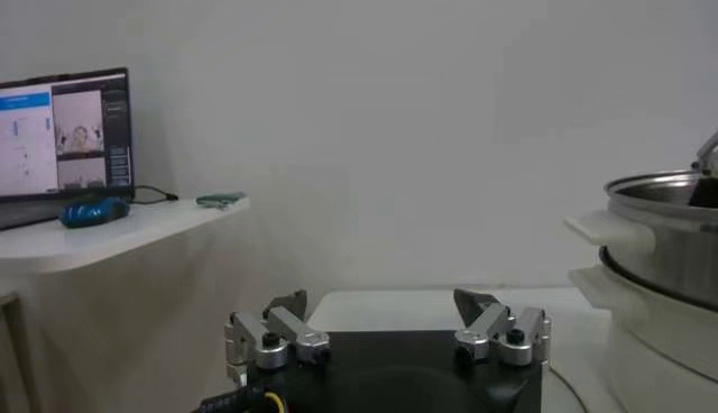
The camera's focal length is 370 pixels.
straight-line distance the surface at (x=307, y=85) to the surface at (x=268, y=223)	28 centimeters
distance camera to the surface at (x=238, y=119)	72 centimeters
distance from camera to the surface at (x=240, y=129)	73 centimeters
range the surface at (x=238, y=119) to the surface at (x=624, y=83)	68 centimeters
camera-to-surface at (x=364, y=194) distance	71 centimeters
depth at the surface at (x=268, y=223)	75 centimeters
